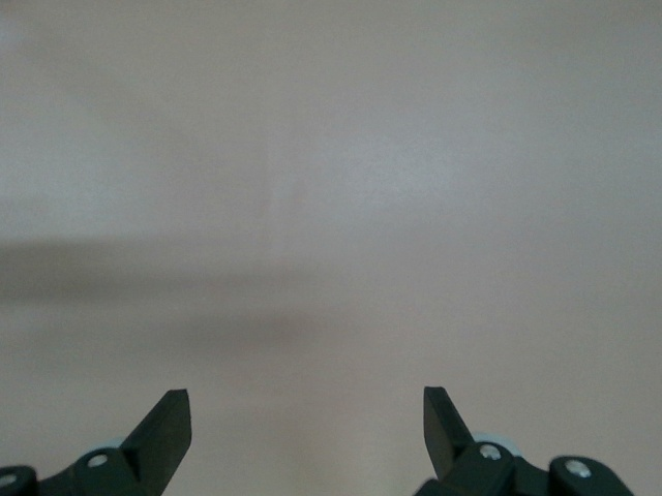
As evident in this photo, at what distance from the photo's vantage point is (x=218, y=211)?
0.639m

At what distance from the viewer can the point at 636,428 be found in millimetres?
668

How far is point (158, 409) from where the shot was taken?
0.132 meters

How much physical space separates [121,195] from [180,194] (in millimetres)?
96

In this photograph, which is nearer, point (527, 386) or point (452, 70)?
point (452, 70)

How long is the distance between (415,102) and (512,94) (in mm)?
151

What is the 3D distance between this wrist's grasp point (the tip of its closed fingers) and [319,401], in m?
0.540

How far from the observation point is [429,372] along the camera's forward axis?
2.170 feet

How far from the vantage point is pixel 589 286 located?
2.118ft

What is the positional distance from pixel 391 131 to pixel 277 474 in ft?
1.978

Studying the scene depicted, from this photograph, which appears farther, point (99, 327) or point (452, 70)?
point (99, 327)

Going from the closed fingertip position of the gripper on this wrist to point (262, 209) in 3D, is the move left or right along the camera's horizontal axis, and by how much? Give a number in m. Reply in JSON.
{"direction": "left", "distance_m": 0.103}

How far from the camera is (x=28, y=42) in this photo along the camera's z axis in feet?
2.022

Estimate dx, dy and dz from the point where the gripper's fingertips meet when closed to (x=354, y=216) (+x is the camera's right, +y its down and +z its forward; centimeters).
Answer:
(4.4, -11.3, 47.5)

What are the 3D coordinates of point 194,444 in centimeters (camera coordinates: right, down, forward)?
(-23.6, 33.3, 67.6)

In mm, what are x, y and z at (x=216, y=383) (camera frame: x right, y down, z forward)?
(-195, 224, 666)

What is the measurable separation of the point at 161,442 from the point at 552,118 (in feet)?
2.256

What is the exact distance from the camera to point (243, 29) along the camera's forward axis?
2.006ft

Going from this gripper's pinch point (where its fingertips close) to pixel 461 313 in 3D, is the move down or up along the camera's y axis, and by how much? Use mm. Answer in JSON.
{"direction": "down", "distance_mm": 45}

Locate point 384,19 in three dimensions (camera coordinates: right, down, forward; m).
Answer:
(0.077, -0.353, 0.607)

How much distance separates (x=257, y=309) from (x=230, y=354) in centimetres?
9.0

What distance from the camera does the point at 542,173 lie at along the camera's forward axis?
2.062ft

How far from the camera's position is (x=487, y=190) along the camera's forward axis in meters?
0.633

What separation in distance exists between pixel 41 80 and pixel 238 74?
12.19 inches
